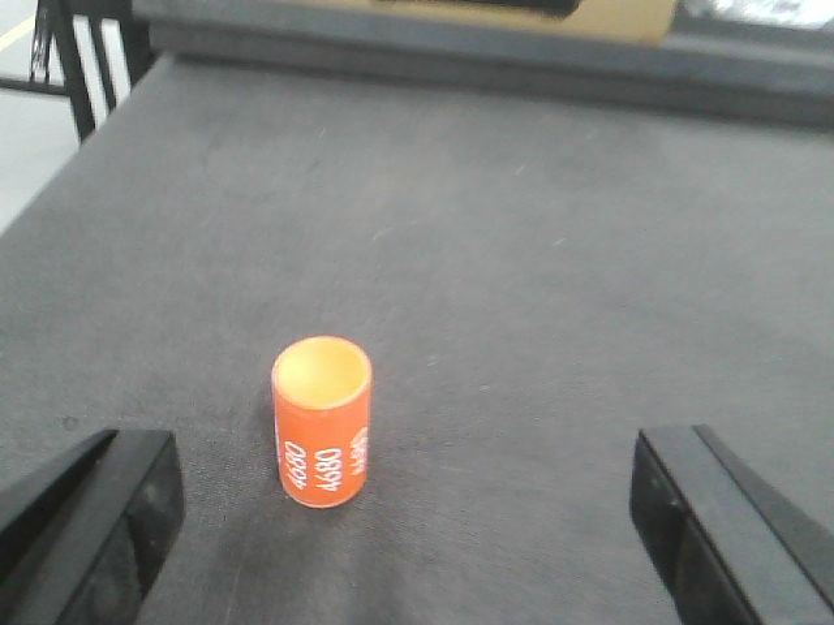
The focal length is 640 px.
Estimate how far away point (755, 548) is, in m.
0.079
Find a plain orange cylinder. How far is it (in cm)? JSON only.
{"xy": [322, 374], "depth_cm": 29.0}
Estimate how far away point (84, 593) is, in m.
0.078
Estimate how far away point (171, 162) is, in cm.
56.4
